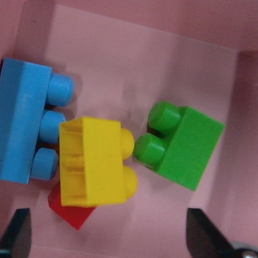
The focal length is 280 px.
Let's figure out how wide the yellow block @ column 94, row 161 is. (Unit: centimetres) 4.3
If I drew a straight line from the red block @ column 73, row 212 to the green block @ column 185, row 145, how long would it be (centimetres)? 11.0
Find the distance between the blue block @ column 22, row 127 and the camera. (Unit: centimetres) 22.3
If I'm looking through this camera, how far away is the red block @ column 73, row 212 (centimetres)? 23.4
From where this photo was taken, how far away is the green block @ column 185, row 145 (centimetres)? 23.8
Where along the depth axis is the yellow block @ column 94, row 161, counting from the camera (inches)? 7.1
